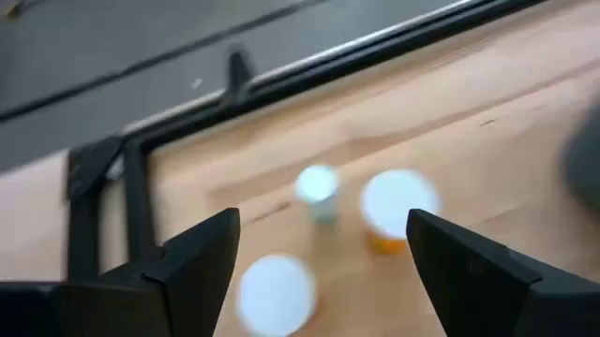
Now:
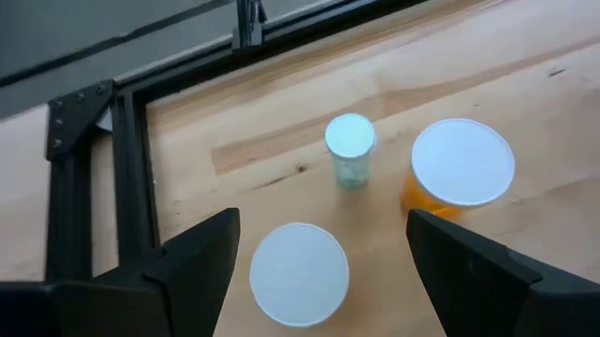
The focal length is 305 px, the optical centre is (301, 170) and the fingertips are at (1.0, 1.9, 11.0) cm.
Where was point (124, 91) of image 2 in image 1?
[132, 142]
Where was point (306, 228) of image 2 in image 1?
[283, 259]
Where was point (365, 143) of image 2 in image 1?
[329, 188]
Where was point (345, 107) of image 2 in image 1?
[318, 153]
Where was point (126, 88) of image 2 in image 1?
[133, 139]
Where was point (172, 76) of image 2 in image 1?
[171, 129]
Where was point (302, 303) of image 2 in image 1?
[279, 317]
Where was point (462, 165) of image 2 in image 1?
[400, 207]
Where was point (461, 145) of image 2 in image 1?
[399, 192]
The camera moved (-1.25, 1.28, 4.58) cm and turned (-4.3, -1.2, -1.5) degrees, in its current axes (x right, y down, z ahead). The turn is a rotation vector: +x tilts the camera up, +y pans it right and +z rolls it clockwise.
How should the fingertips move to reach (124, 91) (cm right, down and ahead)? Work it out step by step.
Same point in image 1: (132, 142)
Lens distortion: small
Without the rotation = (132, 142) rotated by (4.3, 1.2, 1.5) degrees = (140, 115)
Disparity in y = 115 - 91 = 24 px
Pixels from centre = 115 - 170 = -55 px
Depth = (focal length × move down - pixels from centre × move ahead) / disparity = (305 × 1.28 - (-55) × 4.58) / 24 = (390.4 - (-251.9)) / 24 = 642.3 / 24 = 26.8 cm
Right of the camera ≈ -15.8 cm
Down from the camera ≈ -7.1 cm
From the fingertips = (right, down, depth) - fingertips = (-15.8, -7.1, 26.8) - (1.0, 1.9, 11.0) = (-16.8, -9.0, 15.8) cm
Between the fingers? no
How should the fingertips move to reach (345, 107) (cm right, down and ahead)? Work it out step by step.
Same point in image 1: (318, 153)
Lens distortion: small
Without the rotation = (318, 153) rotated by (4.3, 1.2, 1.5) degrees = (325, 130)
Disparity in y = 130 - 107 = 23 px
Pixels from centre = 130 - 170 = -40 px
Depth = (focal length × move down - pixels from centre × move ahead) / disparity = (305 × 1.28 - (-40) × 4.58) / 23 = (390.4 - (-183.2)) / 23 = 573.6 / 23 = 24.9 cm
Right of the camera = (x - centre x) × depth / focal length = (345 - 301) × 24.9 / 305 = 3.6 cm
Down from the camera = (y - centre y) × depth / focal length = (107 - 170) × 24.9 / 305 = -5.1 cm
From the fingertips = (right, down, depth) - fingertips = (3.6, -5.1, 24.9) - (1.0, 1.9, 11.0) = (2.6, -7.0, 13.9) cm
Between the fingers? no
